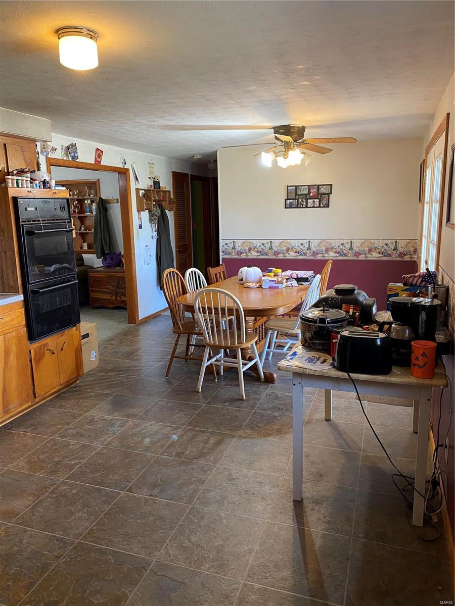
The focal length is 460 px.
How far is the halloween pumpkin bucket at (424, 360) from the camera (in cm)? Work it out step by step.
Endpoints: (424, 340), (422, 379)
Actual span ≈ 17.6 cm
Apparent span = √((424 - 422)² + (379 - 340)²) = 39 px
Distance from the camera = focal length · actual span / apparent span = 460 · 17.6 / 39 = 207.6 cm
